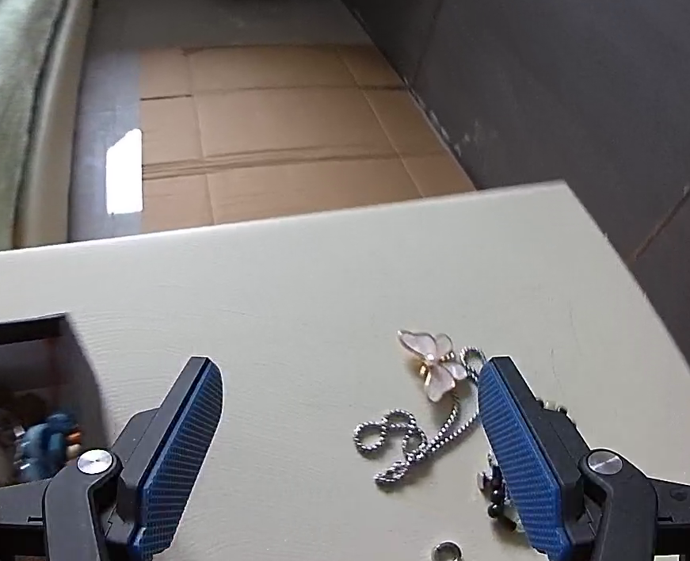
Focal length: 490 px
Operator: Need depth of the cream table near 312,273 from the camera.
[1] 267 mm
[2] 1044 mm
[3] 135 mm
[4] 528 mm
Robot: [1]
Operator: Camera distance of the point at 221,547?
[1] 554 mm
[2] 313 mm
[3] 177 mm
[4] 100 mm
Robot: [3]
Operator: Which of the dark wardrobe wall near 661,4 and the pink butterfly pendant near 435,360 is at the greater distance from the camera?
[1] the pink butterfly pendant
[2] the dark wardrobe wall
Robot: [2]
